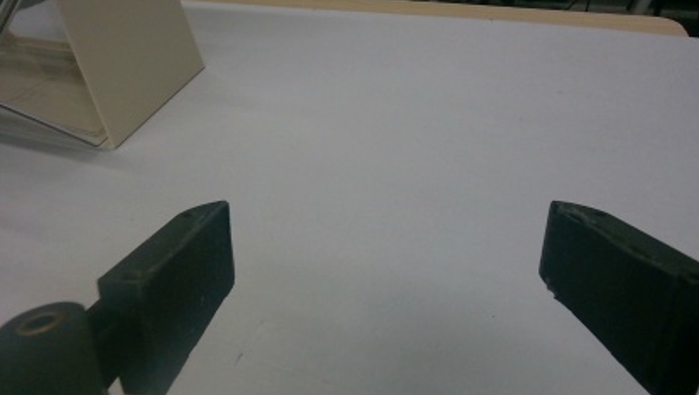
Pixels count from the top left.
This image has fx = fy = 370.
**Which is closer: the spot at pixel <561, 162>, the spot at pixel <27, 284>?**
The spot at pixel <27, 284>

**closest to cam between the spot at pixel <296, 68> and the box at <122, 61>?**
The box at <122, 61>

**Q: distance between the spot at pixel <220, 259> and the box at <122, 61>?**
Approx. 26.1 cm

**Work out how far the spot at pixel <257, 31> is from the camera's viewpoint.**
Approx. 41.0 cm

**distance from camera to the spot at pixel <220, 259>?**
Approx. 8.8 cm

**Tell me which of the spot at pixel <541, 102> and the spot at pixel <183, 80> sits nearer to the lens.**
The spot at pixel <541, 102>

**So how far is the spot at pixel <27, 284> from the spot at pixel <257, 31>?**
Approx. 32.2 cm

